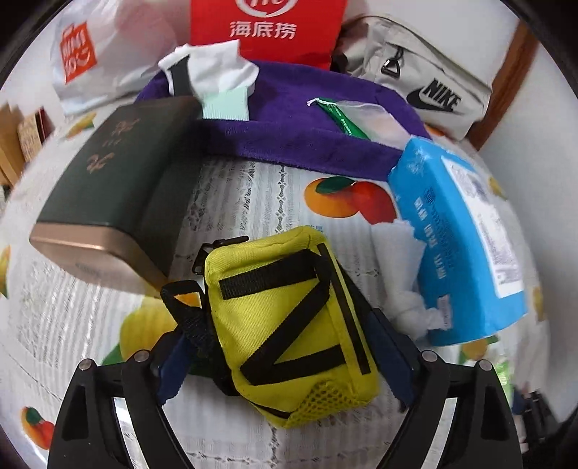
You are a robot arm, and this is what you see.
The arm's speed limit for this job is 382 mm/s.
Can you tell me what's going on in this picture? A black gripper reaches toward a yellow item with black straps on a fruit-patterned tablecloth, with a dark box, a blue box, purple fabric and some bags around it.
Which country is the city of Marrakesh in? Morocco
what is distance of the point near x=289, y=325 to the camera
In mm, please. 93 mm
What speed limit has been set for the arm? The arm's speed limit is 382 mm/s.
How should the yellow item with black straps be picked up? Grip gently, without snagging the straps.
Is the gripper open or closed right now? The gripper is open.
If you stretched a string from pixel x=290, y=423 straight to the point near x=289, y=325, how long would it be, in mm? 49 mm
